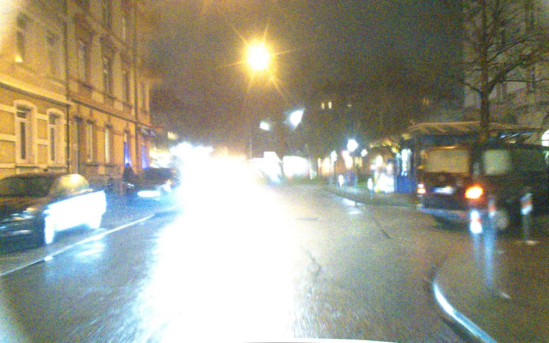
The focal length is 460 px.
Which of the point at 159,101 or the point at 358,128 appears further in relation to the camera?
the point at 159,101

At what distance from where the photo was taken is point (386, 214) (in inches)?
550

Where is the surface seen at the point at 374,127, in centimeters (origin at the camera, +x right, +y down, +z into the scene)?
(648, -270, 3138)

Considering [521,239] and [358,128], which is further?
[358,128]

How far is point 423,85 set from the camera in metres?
16.3

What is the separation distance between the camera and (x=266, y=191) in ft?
154

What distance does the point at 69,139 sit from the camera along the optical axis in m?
20.8

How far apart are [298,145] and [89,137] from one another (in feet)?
84.2

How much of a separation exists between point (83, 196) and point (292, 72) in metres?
38.3

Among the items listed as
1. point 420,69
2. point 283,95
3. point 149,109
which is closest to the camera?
point 420,69

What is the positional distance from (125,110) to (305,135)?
79.1 ft

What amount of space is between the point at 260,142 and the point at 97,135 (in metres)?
23.6

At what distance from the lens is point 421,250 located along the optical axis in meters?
8.45

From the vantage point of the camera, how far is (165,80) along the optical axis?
3515cm

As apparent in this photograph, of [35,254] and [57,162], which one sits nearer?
[35,254]

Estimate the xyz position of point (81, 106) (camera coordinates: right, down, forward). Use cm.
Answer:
(-952, -288, 2229)

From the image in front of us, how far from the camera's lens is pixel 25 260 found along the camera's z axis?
813cm

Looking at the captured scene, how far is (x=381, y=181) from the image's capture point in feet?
80.1

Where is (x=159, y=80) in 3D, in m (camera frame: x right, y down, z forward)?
(-9.05, -6.38, 34.89)

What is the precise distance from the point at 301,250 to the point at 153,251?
109 inches

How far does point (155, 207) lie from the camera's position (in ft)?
63.8

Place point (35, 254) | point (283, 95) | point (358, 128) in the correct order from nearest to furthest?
point (35, 254), point (358, 128), point (283, 95)

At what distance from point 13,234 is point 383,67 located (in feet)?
87.9
